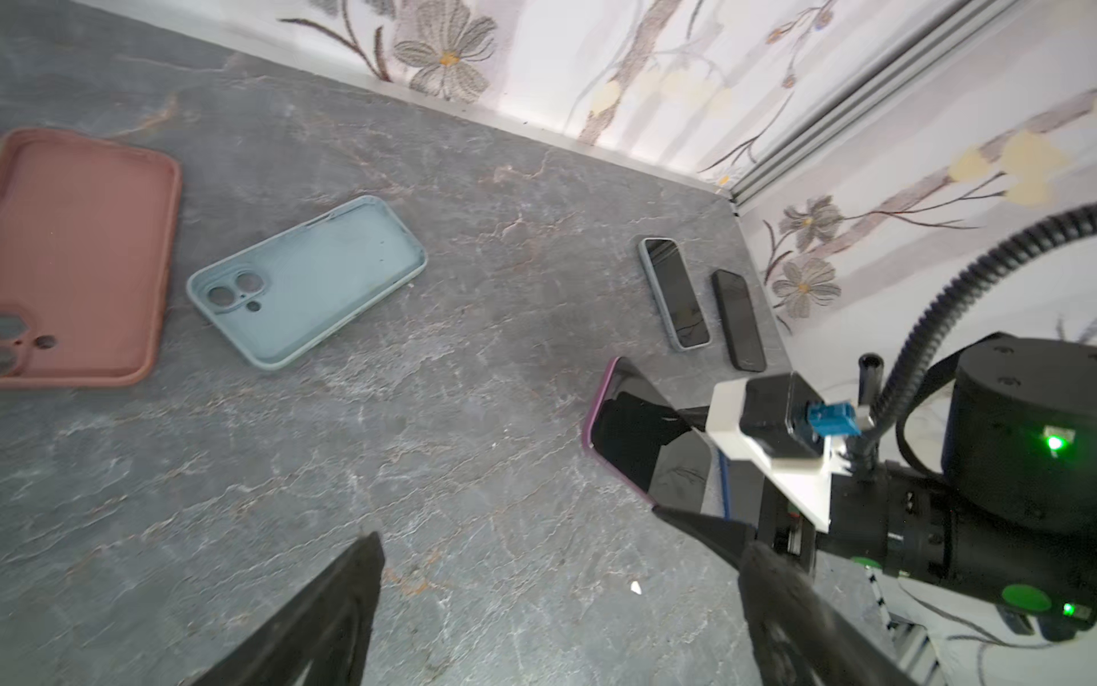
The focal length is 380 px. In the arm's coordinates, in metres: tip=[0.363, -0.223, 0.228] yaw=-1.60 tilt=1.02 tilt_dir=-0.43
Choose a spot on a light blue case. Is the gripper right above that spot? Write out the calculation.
Light blue case: at (279, 294)
Going straight down, the gripper lands at: (386, 543)
Error right in the picture ≈ -0.100 m
Error up in the picture ≈ 0.153 m
Picture right, in the arm's axes = (cos(yaw), sin(yaw)) = (cos(-1.60), sin(-1.60)) = (-0.029, -1.000)
Picture up, in the arm's axes = (-sin(yaw), cos(yaw)) = (1.000, -0.029)
Move = error right × picture right + error up × picture up = -0.100 × (-0.029, -1.000) + 0.153 × (1.000, -0.029) = (0.156, 0.096) m
New position = tip + move = (0.363, -0.223) + (0.156, 0.096) = (0.519, -0.127) m
Distance to move = √(0.156² + 0.096²) = 0.183 m
Lined up (within 0.02 m)? 0.183 ≥ 0.02, so no
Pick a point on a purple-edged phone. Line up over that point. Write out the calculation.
Purple-edged phone: at (637, 434)
Going straight down, the gripper lands at: (386, 543)
Error right in the picture ≈ 0.138 m
Error up in the picture ≈ 0.064 m
Picture right, in the arm's axes = (cos(yaw), sin(yaw)) = (cos(-1.60), sin(-1.60)) = (-0.029, -1.000)
Picture up, in the arm's axes = (-sin(yaw), cos(yaw)) = (1.000, -0.029)
Move = error right × picture right + error up × picture up = 0.138 × (-0.029, -1.000) + 0.064 × (1.000, -0.029) = (0.060, -0.140) m
New position = tip + move = (0.363, -0.223) + (0.060, -0.140) = (0.423, -0.363) m
Distance to move = √(0.060² + (-0.140)²) = 0.152 m
Lined up before moving (within 0.02 m)? 0.152 ≥ 0.02, so no
